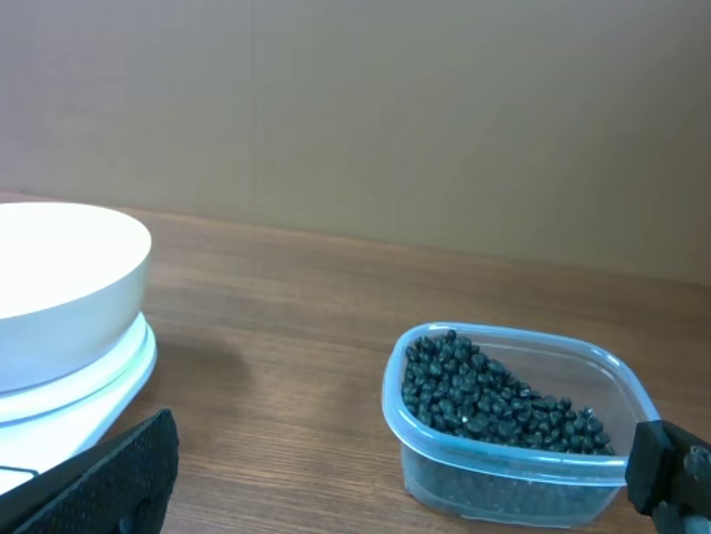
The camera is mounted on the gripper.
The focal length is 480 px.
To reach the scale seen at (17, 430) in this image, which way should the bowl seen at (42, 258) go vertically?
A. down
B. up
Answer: A. down
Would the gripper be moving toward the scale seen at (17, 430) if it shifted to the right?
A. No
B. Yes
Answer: A. No
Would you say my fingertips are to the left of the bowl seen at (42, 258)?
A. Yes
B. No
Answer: B. No
